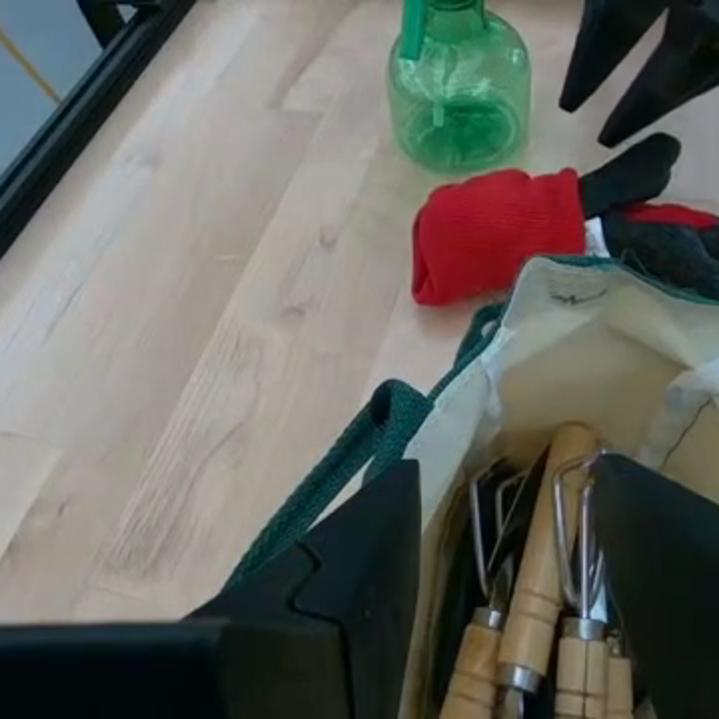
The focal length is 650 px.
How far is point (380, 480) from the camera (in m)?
0.094
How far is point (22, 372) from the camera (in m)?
0.352
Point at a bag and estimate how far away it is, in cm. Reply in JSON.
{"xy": [612, 352], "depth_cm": 19.7}
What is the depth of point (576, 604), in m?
0.211
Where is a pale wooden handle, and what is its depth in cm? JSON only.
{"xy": [582, 652], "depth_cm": 20.7}
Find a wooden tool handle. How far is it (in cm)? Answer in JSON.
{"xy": [538, 590], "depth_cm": 20.9}
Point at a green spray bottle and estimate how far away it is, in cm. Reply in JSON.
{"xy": [458, 56], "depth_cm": 36.2}
